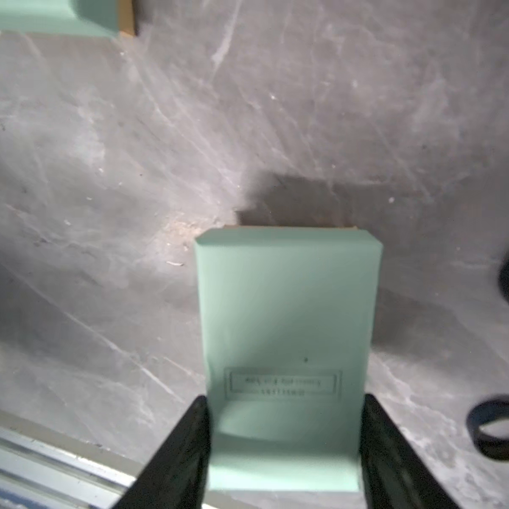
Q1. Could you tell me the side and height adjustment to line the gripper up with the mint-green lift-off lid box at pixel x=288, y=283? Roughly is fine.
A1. 0 centimeters to the right, 4 centimeters up

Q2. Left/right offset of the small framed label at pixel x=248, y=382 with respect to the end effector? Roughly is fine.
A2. 1 centimeter to the left

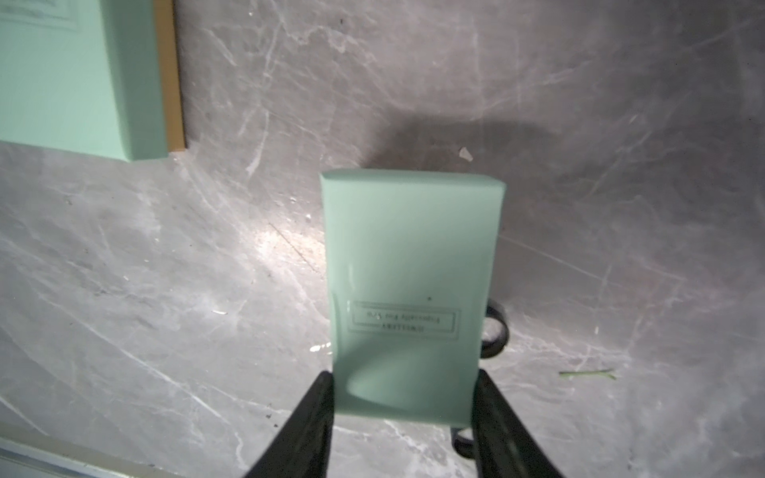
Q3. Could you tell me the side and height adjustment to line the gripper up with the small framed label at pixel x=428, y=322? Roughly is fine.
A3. 1 centimeter to the right, 3 centimeters up

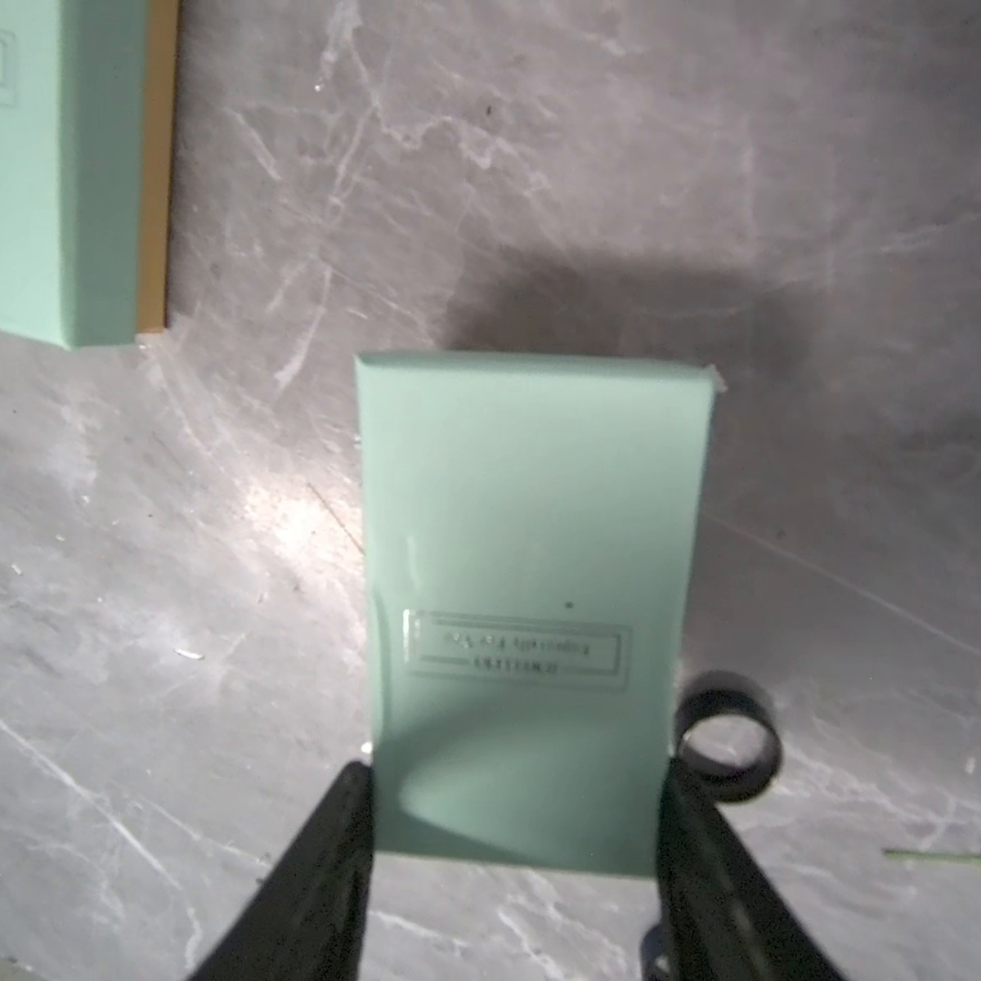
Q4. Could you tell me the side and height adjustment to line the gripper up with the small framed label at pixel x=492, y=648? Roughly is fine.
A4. 0 centimeters to the left, 3 centimeters up

